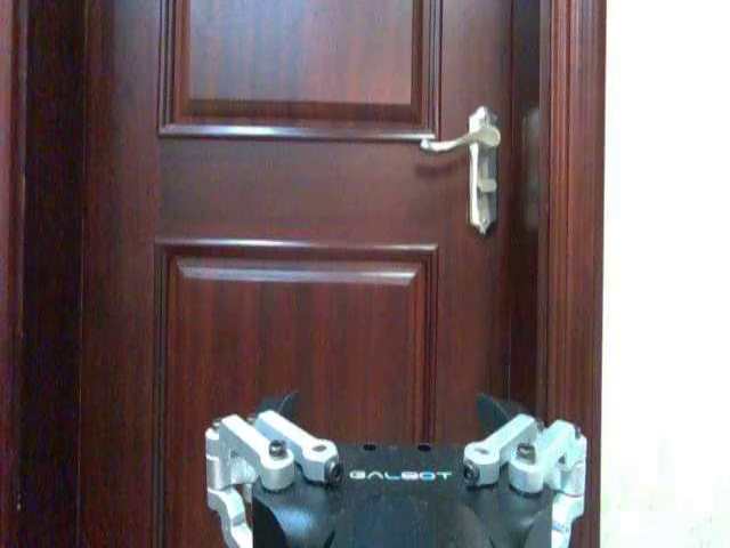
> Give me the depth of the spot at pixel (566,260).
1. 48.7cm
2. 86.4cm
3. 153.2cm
1
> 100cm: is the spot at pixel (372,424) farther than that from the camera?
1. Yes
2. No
2
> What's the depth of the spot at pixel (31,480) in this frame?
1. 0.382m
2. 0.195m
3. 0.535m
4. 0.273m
3
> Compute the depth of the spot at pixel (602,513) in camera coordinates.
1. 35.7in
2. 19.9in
2
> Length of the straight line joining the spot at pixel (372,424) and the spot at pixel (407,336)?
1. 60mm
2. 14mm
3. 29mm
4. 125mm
4
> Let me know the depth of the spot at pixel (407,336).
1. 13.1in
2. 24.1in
2
